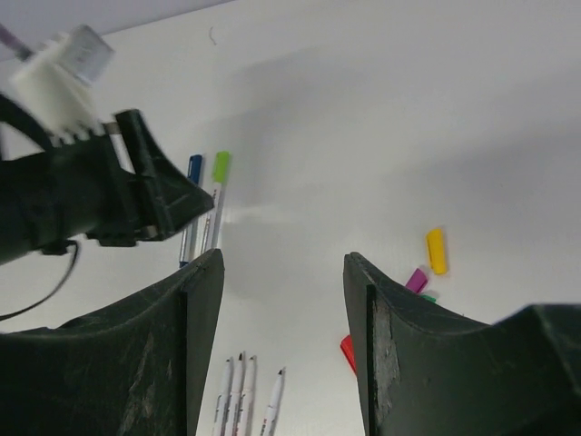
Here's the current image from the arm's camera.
Two claims: the green cap at (222, 156) is to the left of the purple cap at (418, 279), or the green cap at (222, 156) is to the right of the purple cap at (418, 279), from the camera's view. Which direction appears in the true claim: right or left? Format: JSON
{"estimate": "left"}
If the green cap at (222, 156) were nudged slightly to the left from the camera's view, would the green cap at (222, 156) and the purple cap at (418, 279) end up closer together or further apart? Format: JSON
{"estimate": "further apart"}
